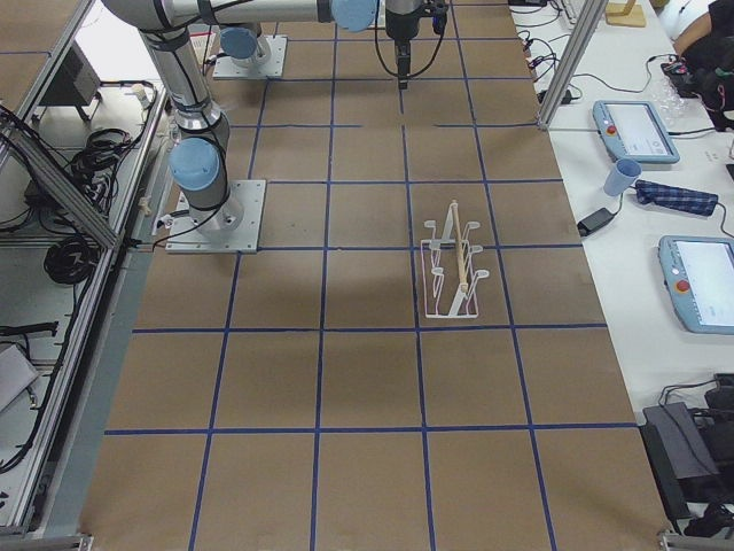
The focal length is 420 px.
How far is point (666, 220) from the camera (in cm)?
131.1
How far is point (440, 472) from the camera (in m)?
0.904
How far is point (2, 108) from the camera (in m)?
1.391
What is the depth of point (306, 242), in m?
1.192
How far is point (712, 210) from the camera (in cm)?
131.0
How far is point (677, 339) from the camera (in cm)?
112.2
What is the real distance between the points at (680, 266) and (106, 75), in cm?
283.2
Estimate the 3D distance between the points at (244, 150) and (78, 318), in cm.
109.5
